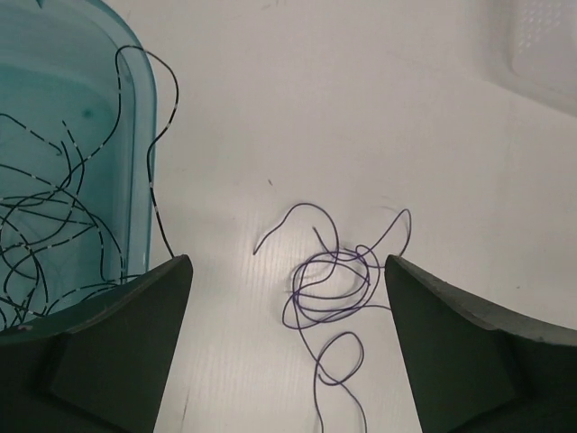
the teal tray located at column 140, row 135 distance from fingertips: 6.5 inches
